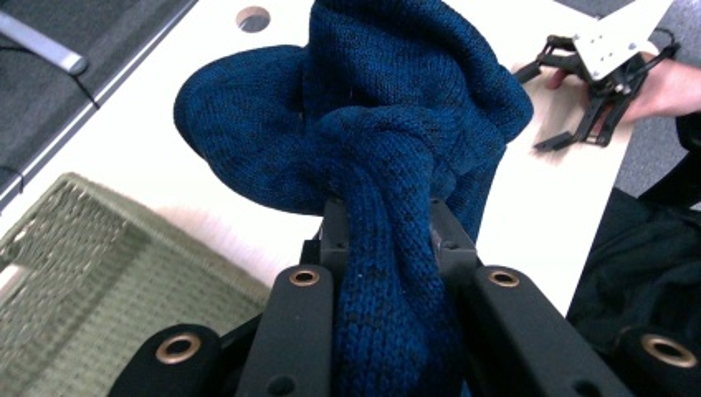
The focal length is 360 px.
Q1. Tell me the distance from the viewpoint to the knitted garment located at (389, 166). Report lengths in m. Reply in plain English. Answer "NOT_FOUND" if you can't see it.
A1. The knitted garment located at (389, 166) is at a depth of 0.089 meters.

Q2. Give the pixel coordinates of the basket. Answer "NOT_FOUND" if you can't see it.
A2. (90, 282)

